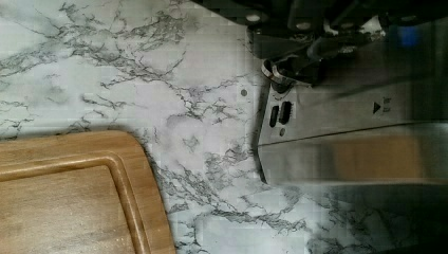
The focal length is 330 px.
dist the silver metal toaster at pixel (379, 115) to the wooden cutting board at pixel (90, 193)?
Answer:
~17.9 centimeters
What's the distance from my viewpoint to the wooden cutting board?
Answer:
About 21.4 centimeters from the camera.
